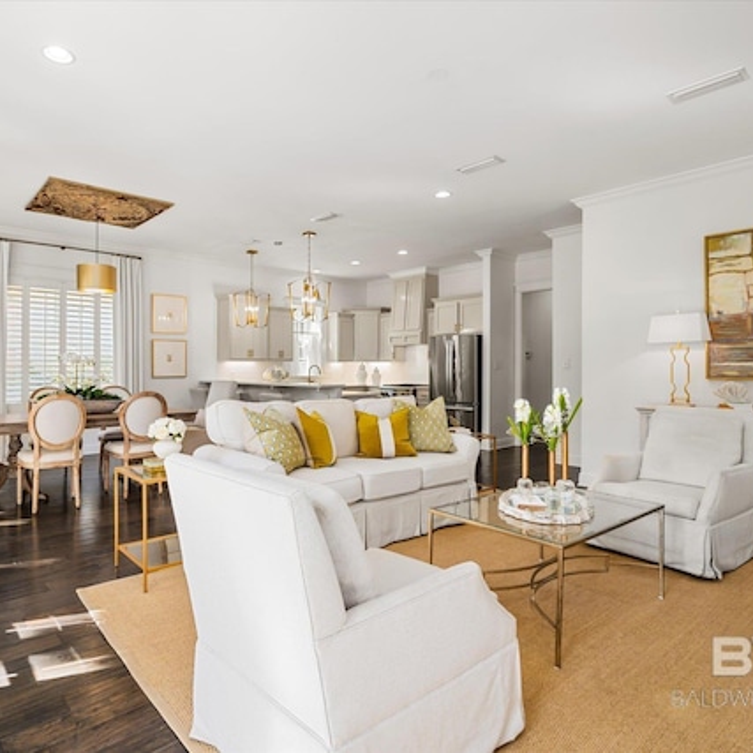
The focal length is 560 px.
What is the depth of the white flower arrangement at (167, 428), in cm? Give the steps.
Edge pixels: (148, 428), (186, 429)
Actual span ~ 22.9 cm
Span in pixels = sqrt((186 - 148)**2 + (429 - 428)**2) = 38 px
Distance from the camera = focal length * actual span / span in pixels = 560 * 22.9 / 38 = 337.5 cm
